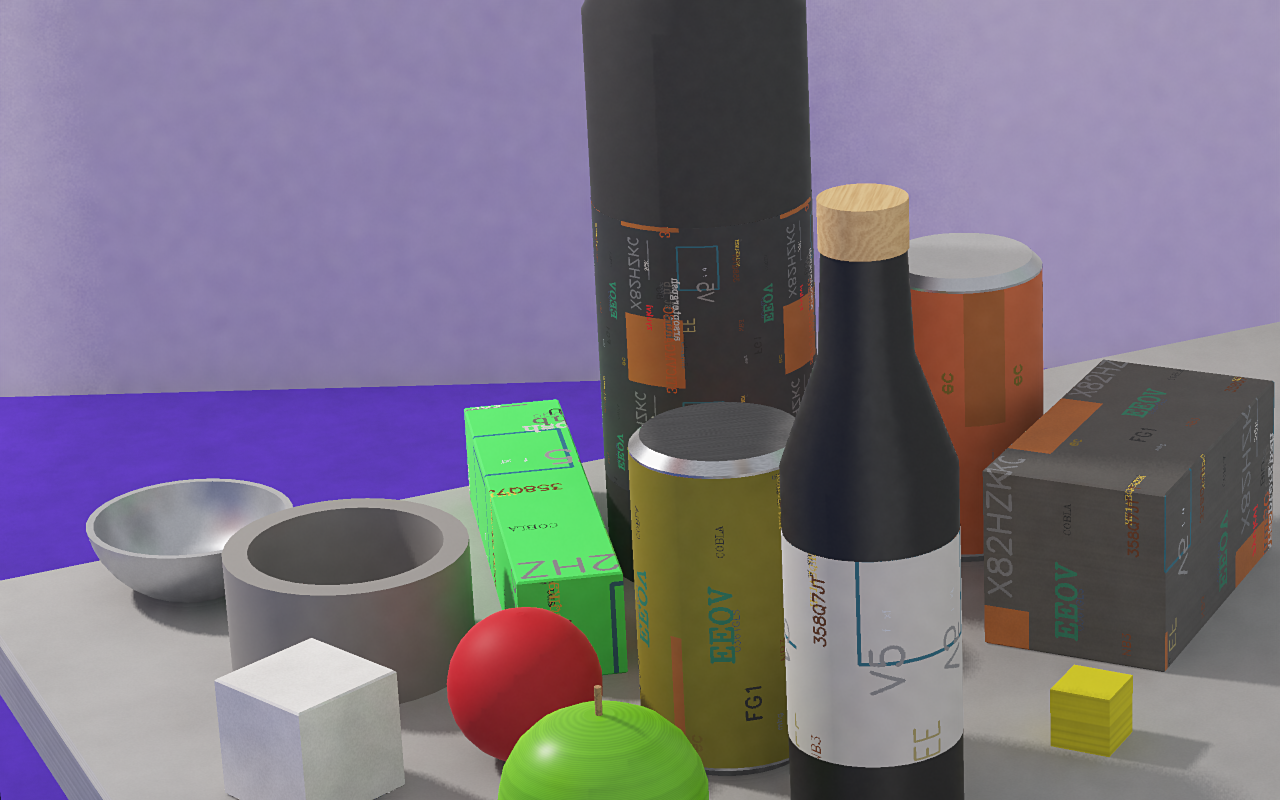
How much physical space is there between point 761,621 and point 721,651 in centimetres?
1.8

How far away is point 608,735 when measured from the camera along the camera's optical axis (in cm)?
118.7

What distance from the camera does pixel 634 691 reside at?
1.37 m

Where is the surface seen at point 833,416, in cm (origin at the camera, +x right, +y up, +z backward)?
(6.3, -0.5, -117.8)

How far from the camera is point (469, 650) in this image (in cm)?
129.5

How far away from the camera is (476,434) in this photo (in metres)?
1.51

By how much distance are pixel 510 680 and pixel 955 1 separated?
2.96 m

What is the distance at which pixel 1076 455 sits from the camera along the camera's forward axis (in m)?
1.38

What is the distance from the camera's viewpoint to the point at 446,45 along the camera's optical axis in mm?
4202

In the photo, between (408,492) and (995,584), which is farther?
(408,492)

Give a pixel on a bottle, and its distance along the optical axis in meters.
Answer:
(870, 532), 1.180 meters

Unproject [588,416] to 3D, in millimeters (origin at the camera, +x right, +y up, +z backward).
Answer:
(-60, -19, -4231)

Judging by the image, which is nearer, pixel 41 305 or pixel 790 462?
pixel 790 462

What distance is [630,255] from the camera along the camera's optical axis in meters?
1.41

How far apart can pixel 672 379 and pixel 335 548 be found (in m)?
0.15

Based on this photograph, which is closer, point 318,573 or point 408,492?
point 318,573

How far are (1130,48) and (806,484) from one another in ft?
10.03

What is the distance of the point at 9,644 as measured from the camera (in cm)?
143.4
